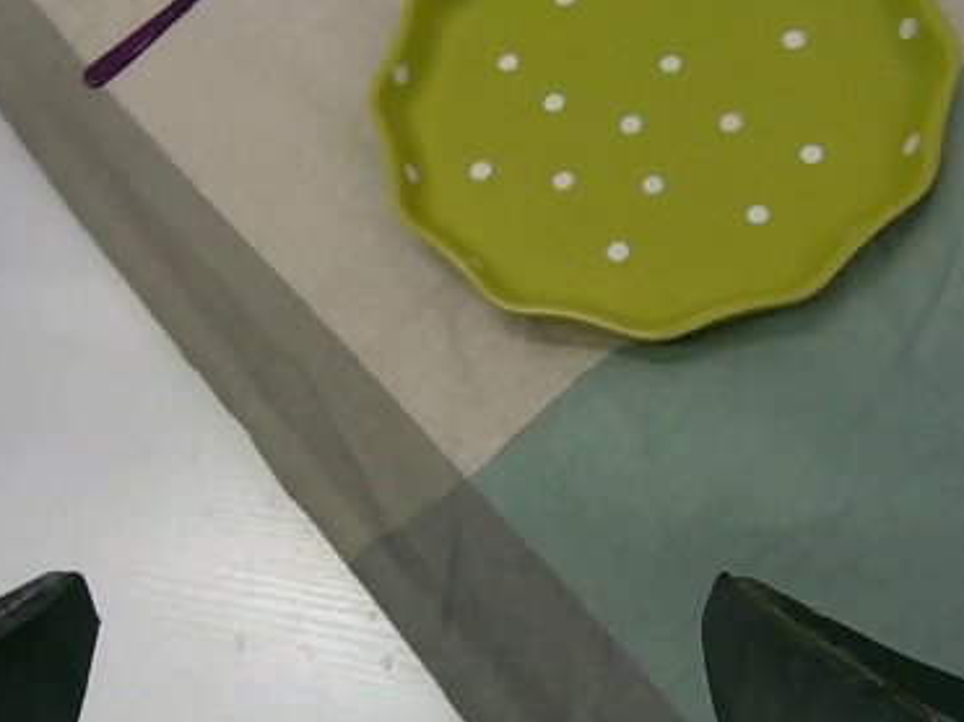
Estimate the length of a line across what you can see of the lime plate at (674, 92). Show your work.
Actual span ≈ 19.0 cm
Opposite edges: (389, 180), (942, 13)
Span in pixels = sqrt((942 - 389)^2 + (180 - 13)^2) = 578 px
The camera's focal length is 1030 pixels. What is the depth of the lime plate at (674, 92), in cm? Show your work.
Distance from the camera = focal length * actual span / span in pixels = 1030 * 19.0 / 578 = 33.9 cm
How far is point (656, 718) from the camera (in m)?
0.304
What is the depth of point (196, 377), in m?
0.381
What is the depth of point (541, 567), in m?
0.325
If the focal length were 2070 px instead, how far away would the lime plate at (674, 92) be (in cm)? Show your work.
Distance from the camera = focal length * actual span / span in pixels = 2070 * 19.0 / 578 = 68.0 cm
